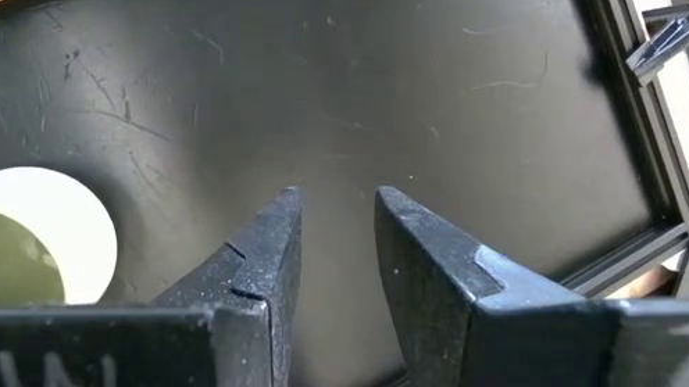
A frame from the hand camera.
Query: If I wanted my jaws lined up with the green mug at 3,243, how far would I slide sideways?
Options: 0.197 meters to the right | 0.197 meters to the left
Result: 0.197 meters to the left
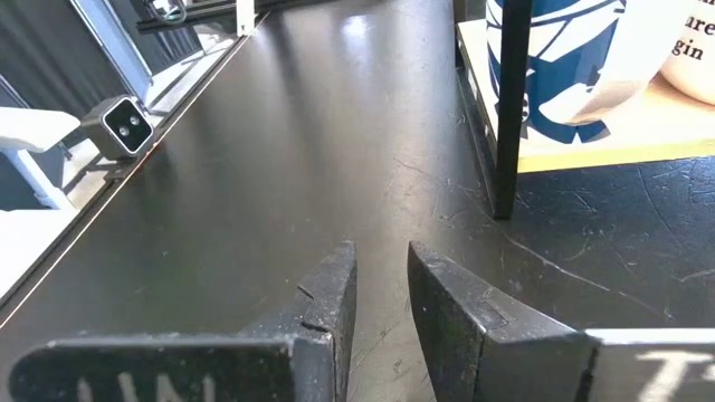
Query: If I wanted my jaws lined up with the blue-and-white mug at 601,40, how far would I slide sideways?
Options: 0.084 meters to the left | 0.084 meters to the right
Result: 0.084 meters to the right
